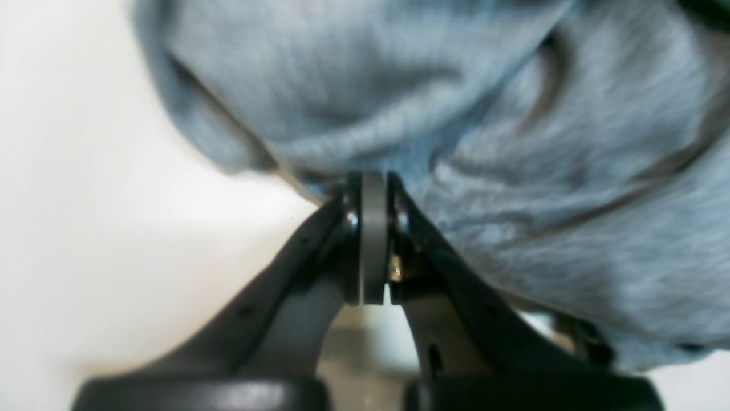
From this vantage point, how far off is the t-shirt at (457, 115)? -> around 5.1 in
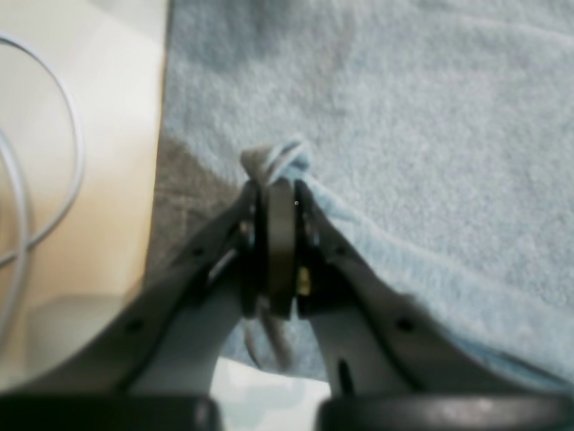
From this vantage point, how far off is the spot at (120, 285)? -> around 6.9 in
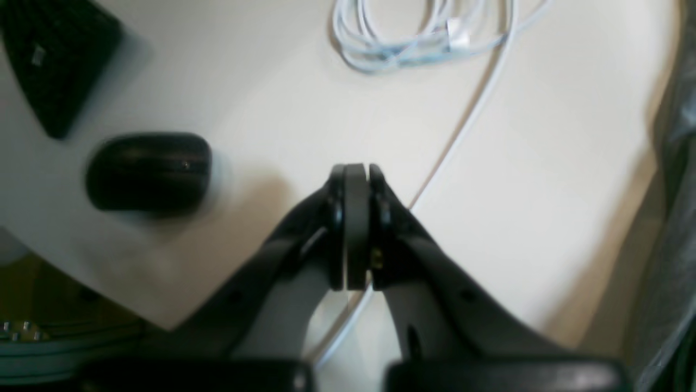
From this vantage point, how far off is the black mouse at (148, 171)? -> around 8.6 in
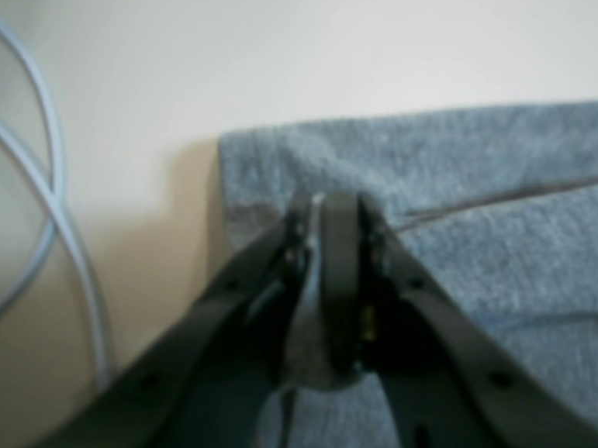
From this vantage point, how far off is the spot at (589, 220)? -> around 6.1 in
